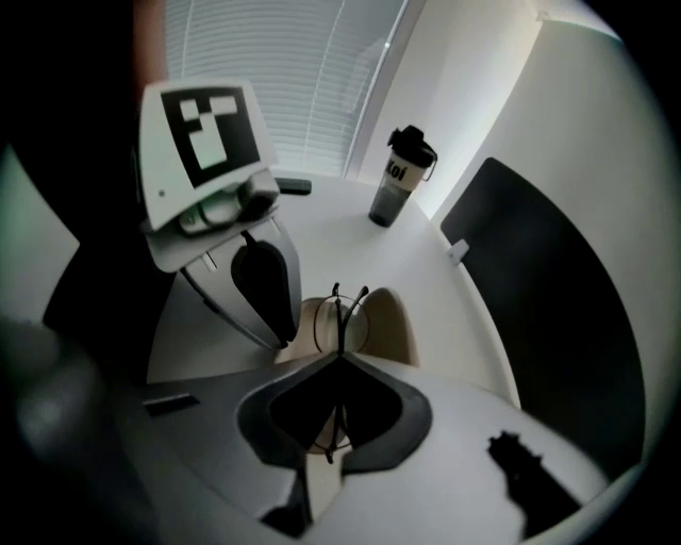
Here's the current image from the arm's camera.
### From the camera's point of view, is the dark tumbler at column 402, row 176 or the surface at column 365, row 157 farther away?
the surface at column 365, row 157

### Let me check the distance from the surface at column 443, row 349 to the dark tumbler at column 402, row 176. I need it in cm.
33.0 centimeters

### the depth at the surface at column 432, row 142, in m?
0.424 meters

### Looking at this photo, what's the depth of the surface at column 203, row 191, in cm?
6.0 centimeters

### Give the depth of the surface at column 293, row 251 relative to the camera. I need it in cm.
15.2 centimeters

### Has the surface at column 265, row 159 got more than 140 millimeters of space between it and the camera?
no

